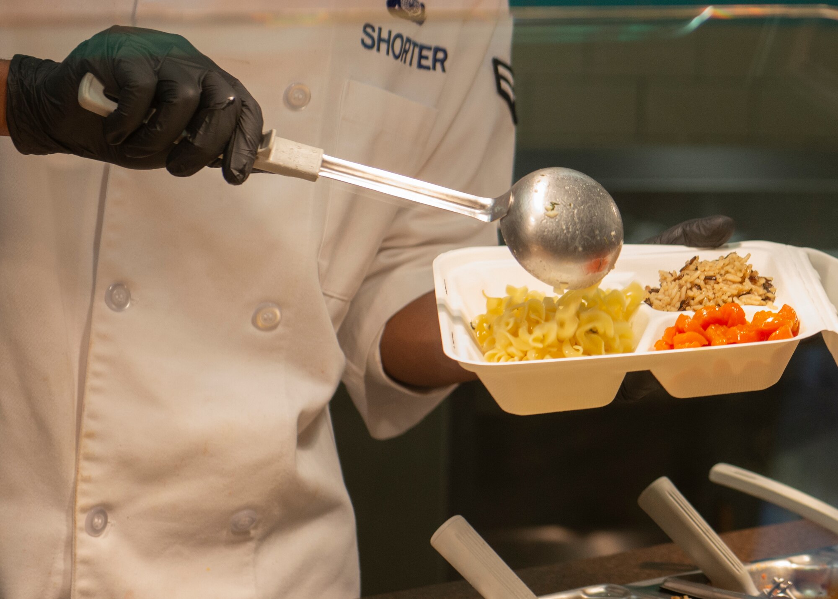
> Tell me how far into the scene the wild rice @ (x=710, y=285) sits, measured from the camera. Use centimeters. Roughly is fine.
76
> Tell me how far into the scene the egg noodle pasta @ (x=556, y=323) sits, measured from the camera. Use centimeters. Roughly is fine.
73
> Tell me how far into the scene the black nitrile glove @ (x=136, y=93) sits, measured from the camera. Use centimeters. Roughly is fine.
68
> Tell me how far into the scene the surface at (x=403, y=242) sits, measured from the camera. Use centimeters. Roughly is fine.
102
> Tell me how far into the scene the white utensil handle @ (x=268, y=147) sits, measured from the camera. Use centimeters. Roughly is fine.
69
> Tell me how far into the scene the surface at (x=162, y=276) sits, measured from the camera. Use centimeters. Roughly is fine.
84
